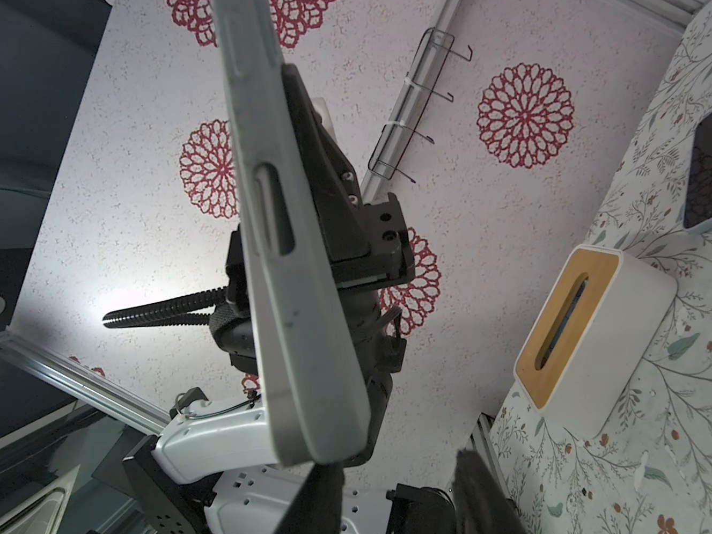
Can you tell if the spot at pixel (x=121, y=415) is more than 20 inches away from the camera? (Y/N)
Y.
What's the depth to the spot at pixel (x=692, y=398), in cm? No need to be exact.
25
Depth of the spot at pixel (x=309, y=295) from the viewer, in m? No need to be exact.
0.07
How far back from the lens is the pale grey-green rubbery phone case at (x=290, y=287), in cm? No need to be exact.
7
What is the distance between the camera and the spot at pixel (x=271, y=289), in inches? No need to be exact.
3
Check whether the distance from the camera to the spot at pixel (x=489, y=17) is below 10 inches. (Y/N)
N.
